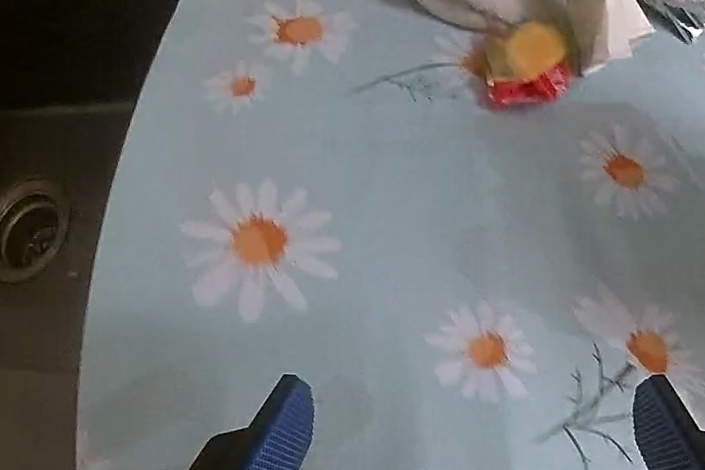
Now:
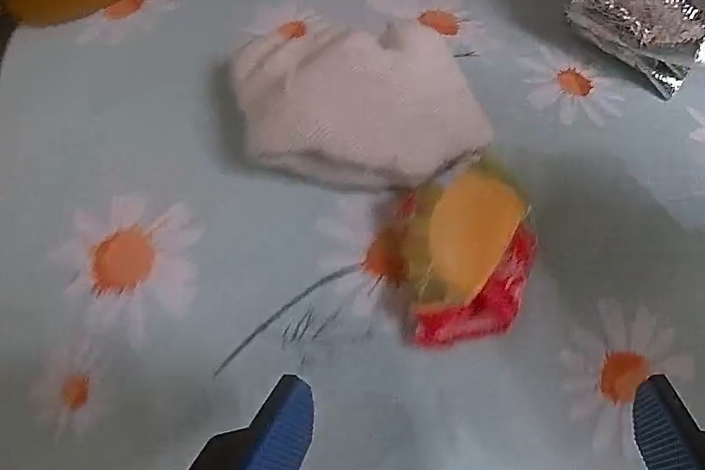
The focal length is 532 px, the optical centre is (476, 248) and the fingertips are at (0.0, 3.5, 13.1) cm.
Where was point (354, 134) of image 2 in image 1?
out of view
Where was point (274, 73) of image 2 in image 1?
out of view
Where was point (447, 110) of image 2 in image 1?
out of view
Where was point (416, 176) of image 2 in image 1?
[505, 21]
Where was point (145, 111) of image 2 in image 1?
out of view
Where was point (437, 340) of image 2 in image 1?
[500, 104]
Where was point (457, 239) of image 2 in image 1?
[524, 50]
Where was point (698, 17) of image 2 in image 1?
out of view
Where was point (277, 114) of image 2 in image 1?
out of view
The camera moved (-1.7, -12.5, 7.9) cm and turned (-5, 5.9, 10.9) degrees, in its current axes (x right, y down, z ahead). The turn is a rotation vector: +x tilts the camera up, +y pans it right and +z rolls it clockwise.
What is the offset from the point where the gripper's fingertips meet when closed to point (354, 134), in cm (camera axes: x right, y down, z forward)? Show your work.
In image 1: out of view, so can't triangulate
Estimated depth ≈ 17.5 cm
Right of the camera ≈ -4.2 cm
Down from the camera ≈ -3.9 cm
From the fingertips = (right, down, depth) − fingertips = (-4.2, -3.9, 17.5) − (0.0, 3.5, 13.1) = (-4.2, -7.4, 4.4) cm
Between the fingers? no
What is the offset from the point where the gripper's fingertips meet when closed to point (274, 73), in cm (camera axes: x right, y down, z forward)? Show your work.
In image 1: out of view, so can't triangulate
Estimated depth ≈ 17.7 cm
Right of the camera ≈ -7.4 cm
Down from the camera ≈ -6.4 cm
From the fingertips = (right, down, depth) − fingertips = (-7.4, -6.4, 17.7) − (0.0, 3.5, 13.1) = (-7.4, -9.9, 4.6) cm
Between the fingers? no
